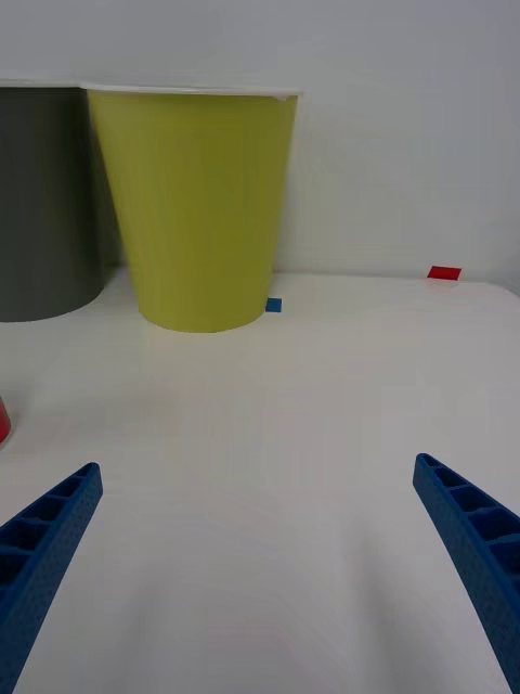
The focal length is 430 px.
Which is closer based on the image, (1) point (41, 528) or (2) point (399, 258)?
(1) point (41, 528)

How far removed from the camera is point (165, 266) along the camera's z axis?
16.39 inches

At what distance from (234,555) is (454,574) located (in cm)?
12.7

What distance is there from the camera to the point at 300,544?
0.255 m

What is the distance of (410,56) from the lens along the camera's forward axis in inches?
18.22

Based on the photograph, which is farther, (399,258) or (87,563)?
(399,258)

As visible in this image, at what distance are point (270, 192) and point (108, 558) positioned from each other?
13.12 inches

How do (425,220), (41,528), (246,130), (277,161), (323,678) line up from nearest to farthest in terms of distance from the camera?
(41,528)
(323,678)
(246,130)
(277,161)
(425,220)

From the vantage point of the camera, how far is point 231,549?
252 millimetres

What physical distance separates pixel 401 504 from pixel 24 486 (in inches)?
9.97

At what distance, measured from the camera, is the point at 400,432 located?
1.122 ft

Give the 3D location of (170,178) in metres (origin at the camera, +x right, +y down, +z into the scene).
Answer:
(-0.072, -0.146, 0.360)

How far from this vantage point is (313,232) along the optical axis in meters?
0.578

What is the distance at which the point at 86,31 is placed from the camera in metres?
0.461

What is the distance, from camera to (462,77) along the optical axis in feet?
1.547

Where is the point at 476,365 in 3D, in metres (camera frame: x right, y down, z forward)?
(0.222, 0.016, 0.426)

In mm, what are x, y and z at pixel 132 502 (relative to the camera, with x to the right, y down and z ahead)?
(-80, 100, 277)

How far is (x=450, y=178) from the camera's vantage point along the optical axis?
0.532 meters

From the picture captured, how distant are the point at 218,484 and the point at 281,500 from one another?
1.74 inches

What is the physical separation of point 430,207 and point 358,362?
10.58 inches

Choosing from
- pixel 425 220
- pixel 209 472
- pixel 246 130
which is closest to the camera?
pixel 209 472

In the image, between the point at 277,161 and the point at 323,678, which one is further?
the point at 277,161

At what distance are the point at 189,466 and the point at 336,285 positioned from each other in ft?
1.184
